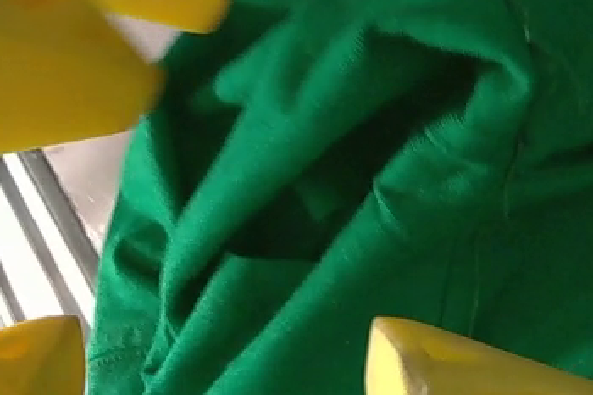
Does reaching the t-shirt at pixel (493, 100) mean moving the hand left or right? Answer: right
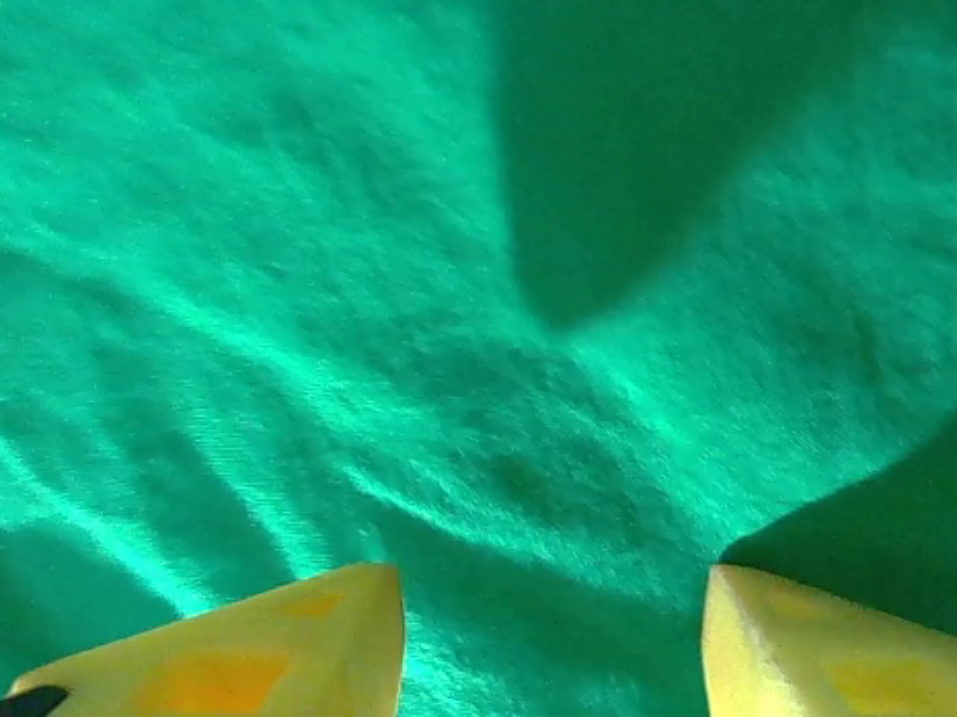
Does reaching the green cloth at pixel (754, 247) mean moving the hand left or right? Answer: right
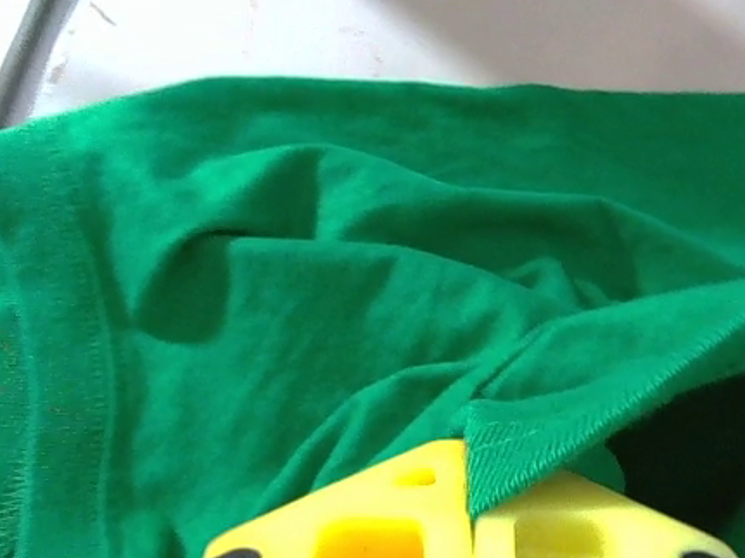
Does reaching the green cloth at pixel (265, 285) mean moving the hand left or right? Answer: left
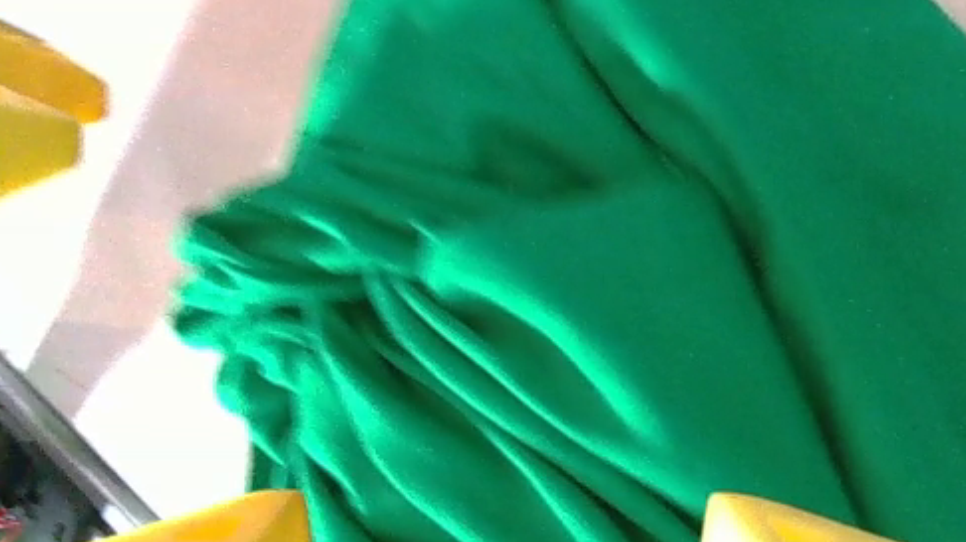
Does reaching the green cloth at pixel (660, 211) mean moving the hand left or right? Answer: right
